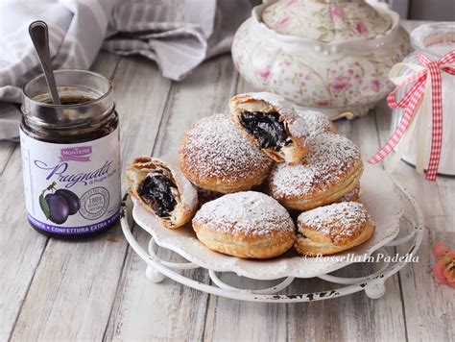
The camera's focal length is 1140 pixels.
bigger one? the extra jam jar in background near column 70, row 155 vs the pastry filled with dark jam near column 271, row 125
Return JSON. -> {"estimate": "extra jam jar in background"}
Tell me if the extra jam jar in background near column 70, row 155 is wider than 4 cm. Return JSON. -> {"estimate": true}
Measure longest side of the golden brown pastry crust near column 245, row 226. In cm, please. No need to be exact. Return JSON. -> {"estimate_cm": 7}
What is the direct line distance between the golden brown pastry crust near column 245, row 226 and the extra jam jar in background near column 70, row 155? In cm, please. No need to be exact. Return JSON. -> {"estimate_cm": 15}
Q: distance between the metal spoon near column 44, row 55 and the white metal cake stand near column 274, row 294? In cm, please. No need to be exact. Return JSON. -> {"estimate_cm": 25}
